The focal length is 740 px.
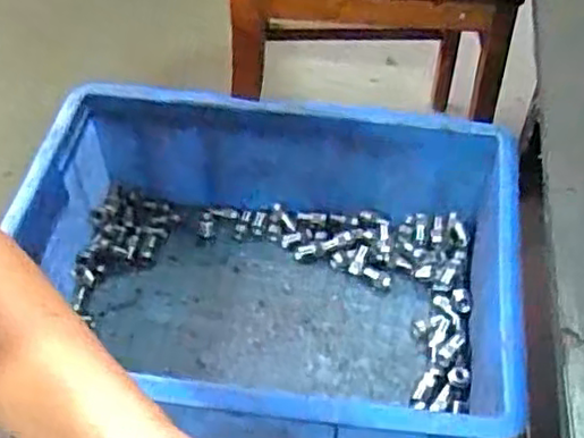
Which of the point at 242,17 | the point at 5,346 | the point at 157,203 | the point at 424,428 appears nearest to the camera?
the point at 5,346

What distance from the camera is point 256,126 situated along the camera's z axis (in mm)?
689

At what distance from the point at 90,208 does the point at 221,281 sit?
0.476 feet

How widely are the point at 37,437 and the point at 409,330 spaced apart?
427mm

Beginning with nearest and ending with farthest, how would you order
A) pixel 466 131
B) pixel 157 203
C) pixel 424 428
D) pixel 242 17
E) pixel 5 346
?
pixel 5 346 < pixel 424 428 < pixel 466 131 < pixel 157 203 < pixel 242 17

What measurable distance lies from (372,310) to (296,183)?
143 millimetres

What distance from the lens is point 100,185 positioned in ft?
2.415

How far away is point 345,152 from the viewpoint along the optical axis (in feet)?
2.248

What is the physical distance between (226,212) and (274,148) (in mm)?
97

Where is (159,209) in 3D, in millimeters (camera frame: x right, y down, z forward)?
(-137, -9, 763)

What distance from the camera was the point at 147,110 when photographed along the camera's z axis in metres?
0.699

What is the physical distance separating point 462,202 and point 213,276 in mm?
245

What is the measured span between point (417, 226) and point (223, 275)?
0.192 metres

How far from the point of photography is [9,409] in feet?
0.998

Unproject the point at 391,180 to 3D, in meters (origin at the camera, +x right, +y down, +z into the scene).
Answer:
(0.092, -0.034, 0.694)

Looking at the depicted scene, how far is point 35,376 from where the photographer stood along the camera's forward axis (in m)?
0.290

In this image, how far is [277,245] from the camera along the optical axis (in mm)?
734

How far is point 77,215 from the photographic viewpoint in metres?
0.681

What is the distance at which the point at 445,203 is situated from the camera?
0.697m

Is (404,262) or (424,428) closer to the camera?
(424,428)

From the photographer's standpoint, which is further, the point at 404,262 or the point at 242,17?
the point at 242,17

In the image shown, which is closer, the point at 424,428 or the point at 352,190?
the point at 424,428

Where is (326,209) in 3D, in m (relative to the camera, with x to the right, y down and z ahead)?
(0.033, -0.008, 0.732)
